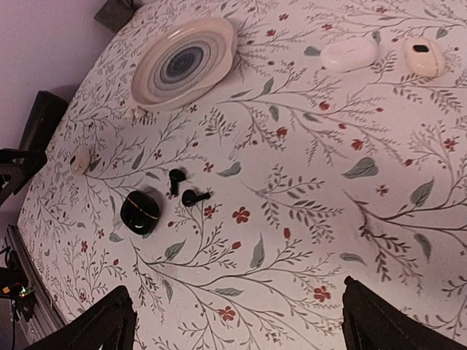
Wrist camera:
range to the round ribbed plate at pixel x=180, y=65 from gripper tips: 0.345 meters
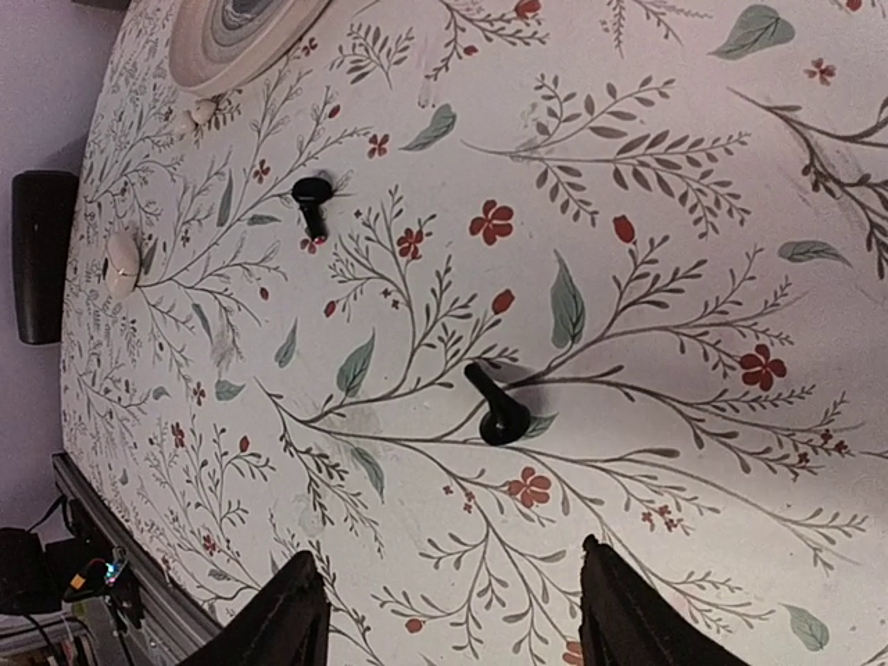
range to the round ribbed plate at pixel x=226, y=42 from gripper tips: 0.327 meters
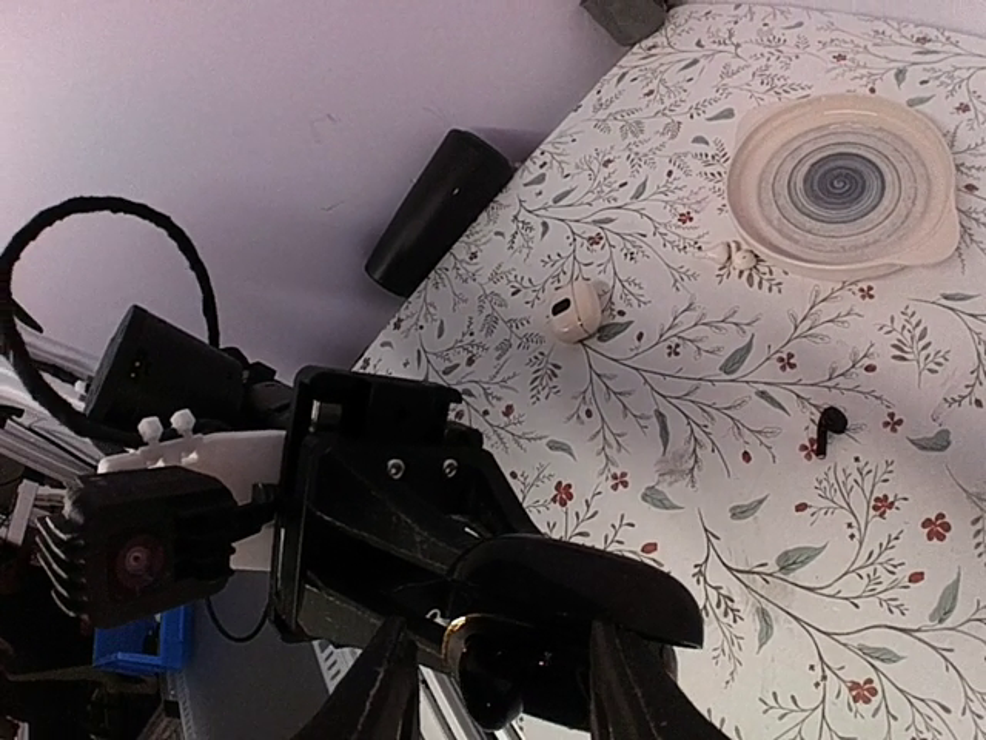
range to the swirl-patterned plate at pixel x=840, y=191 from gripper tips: 0.386 meters
